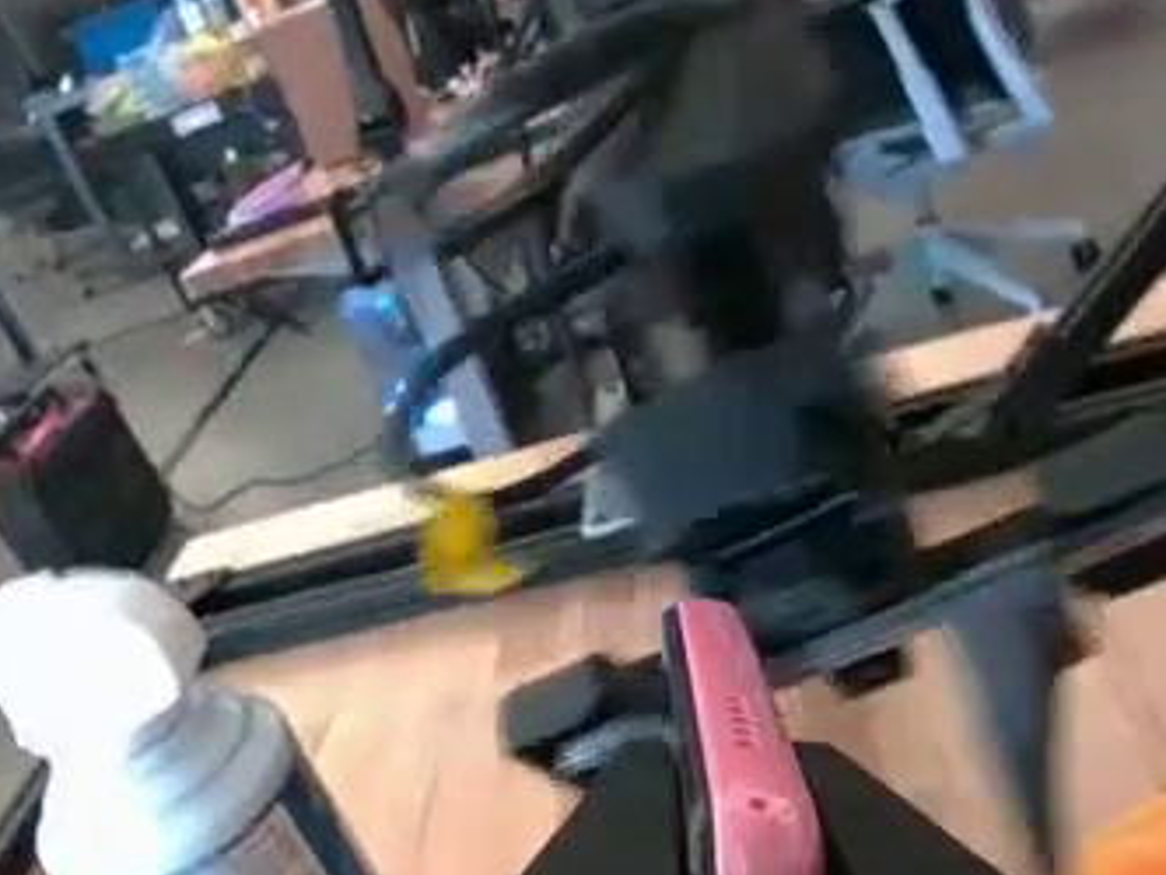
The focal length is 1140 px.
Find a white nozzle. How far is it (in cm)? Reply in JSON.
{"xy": [82, 642], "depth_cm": 24.7}
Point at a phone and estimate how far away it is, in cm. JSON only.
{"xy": [751, 810], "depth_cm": 8.1}
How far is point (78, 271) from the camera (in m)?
4.58
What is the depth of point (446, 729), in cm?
53.9
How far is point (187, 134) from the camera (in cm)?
406.1
